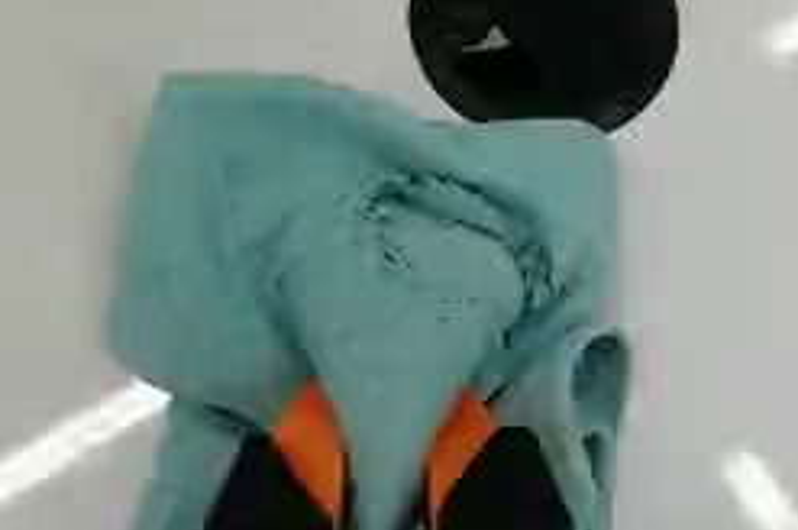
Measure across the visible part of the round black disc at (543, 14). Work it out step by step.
Actual size ≈ 9.0 cm
Edge pixels: (410, 5), (678, 25)
Size in pixels = √((678 - 410)² + (25 - 5)²) = 269 px
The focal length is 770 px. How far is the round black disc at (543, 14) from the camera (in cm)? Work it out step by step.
Distance = focal length · actual size / size in pixels = 770 · 9.0 / 269 = 25.8 cm
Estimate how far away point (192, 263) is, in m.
0.19
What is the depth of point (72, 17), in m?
0.26
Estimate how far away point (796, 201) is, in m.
0.24
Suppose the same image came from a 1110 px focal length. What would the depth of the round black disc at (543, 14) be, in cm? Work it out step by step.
Distance = focal length · actual size / size in pixels = 1110 · 9.0 / 269 = 37.1 cm
